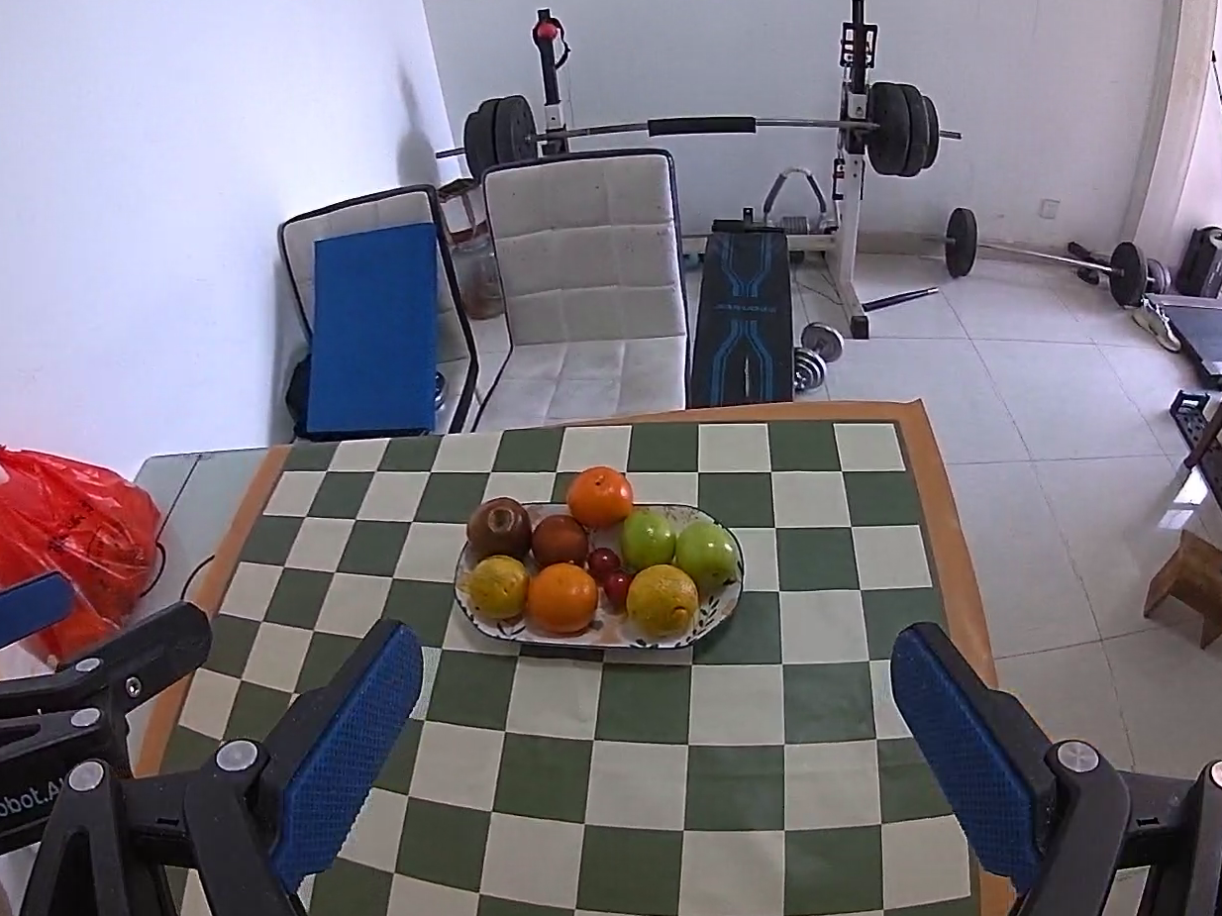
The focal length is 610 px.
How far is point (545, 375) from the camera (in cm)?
130.6
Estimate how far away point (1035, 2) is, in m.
1.471
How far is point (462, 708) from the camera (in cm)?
50.7
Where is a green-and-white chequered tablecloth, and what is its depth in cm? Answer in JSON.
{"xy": [659, 773], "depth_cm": 45.8}
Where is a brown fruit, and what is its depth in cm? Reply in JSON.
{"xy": [500, 527], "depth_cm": 56.3}
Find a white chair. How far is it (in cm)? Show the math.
Position in the image: (588, 299)
Endpoints: (504, 294), (682, 278)
Size in pixels = √((682 − 504)² + (294 − 278)²) = 179 px
True size ≈ 39.6 cm
Depth = focal length × true size / size in pixels = 610 × 39.6 / 179 = 134.9 cm
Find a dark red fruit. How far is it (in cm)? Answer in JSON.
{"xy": [559, 541], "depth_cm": 56.3}
